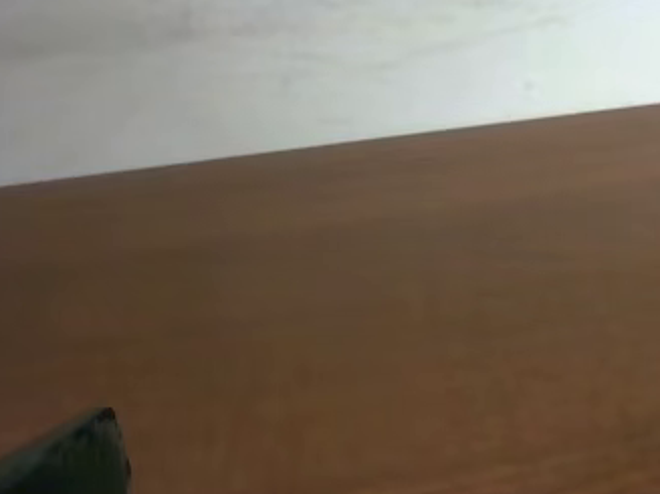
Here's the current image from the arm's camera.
### Estimate how far the spot at (327, 91) lies from the spot at (588, 124) in the physical scene. I need it in centimetres. Just the number.
24.3

### Report the point-to-point distance between the spot at (505, 289) and the spot at (501, 222). I need it in centimetres. Just the number.
8.0

### The spot at (501, 222) and the spot at (198, 162): which one is nearer to the camera?
spot at (501, 222)

### Kindly provide the distance between the spot at (243, 103) and the spot at (198, 162). I need it in centimetres. Just the number.
7.5

### Looking from the camera, how much further away is the spot at (588, 124) than the spot at (505, 289)? I need it in centimetres. Just the number.
17.7

### depth of the spot at (327, 91)
I need it in centimetres. Just the number.
60.3

